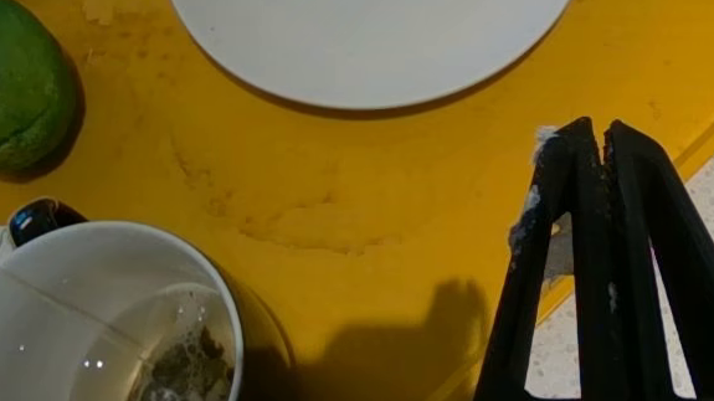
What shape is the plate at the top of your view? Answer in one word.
Round
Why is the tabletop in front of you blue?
It isn't blue; it's yellow.
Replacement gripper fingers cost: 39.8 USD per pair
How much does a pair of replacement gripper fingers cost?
A pair of replacement gripper fingers costs 39.8 USD.
If you measured straight from pixel <316, 35> to pixel <433, 35> with a ruler, what would you get? Tell me briefly.
Roughly 2.1 inches.
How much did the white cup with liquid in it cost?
I can't tell the cup's price from the photo.
Compute the depth of pixel <586, 92> in camera coordinates. Tell me briefly.
Estimated at 14.1 inches.
Distance from the mug @ <83, 373> to pixel <388, 328>? Tell me briefly.
Close to 4.4 inches.
